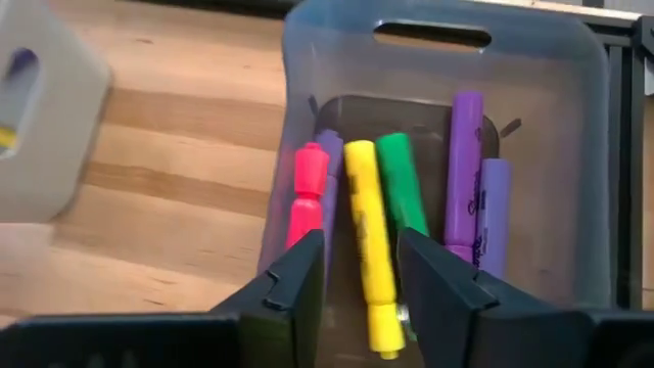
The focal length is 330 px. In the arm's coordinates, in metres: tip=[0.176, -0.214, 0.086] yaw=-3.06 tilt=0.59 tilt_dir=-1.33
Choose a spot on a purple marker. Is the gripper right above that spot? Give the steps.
Purple marker: at (468, 100)
Spot straight below the gripper: (367, 248)
Offset right in the picture ≈ 0.062 m
Offset up in the picture ≈ 0.087 m
Picture right, in the arm's axes = (cos(yaw), sin(yaw)) = (cos(-3.06), sin(-3.06)) = (-0.997, -0.082)
Picture up, in the arm's axes = (-sin(yaw), cos(yaw)) = (0.082, -0.997)
Move = offset right · picture right + offset up · picture up = 0.062 · (-0.997, -0.082) + 0.087 · (0.082, -0.997) = (-0.055, -0.092) m
New position = tip + move = (0.176, -0.214) + (-0.055, -0.092) = (0.121, -0.306) m
Length of the move = √((-0.055)² + (-0.092)²) = 0.107 m
Lined up (within 0.02 m)? 0.107 ≥ 0.02, so no
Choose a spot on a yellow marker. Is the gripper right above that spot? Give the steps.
Yellow marker: at (384, 335)
Spot straight below the gripper: (367, 248)
Offset right in the picture ≈ 0.008 m
Offset up in the picture ≈ -0.045 m
Picture right, in the arm's axes = (cos(yaw), sin(yaw)) = (cos(-3.06), sin(-3.06)) = (-0.997, -0.082)
Picture up, in the arm's axes = (-sin(yaw), cos(yaw)) = (0.082, -0.997)
Move = offset right · picture right + offset up · picture up = 0.008 · (-0.997, -0.082) + (-0.045) · (0.082, -0.997) = (-0.012, 0.044) m
New position = tip + move = (0.176, -0.214) + (-0.012, 0.044) = (0.164, -0.170) m
Length of the move = √((-0.012)² + 0.044²) = 0.046 m
Lined up (within 0.02 m)? 0.046 ≥ 0.02, so no
